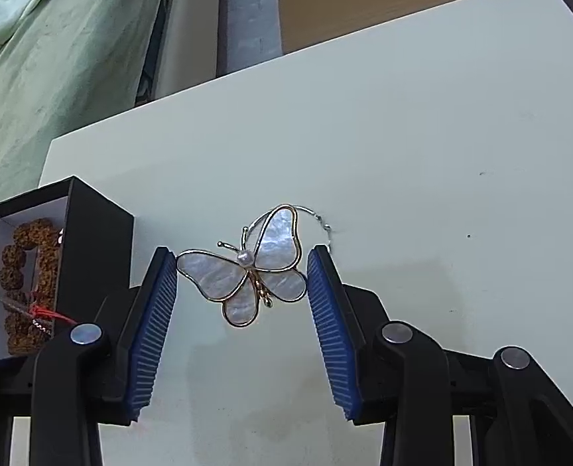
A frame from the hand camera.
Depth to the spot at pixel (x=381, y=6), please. Approximately 855 mm
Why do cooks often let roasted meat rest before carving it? Resting helps the meat keep more of its juices when it is cut.
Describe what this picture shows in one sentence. A gripper with two blue-padded fingers is positioned around a butterfly-shaped piece of jewelry on a white surface, with a black box holding brown beaded items at the left.
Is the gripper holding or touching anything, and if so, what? Possibly the butterfly ornament's wings
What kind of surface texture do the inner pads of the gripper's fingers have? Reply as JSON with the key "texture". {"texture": "ridged"}
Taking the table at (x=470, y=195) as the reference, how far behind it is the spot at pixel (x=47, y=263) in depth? Approximately 46 mm
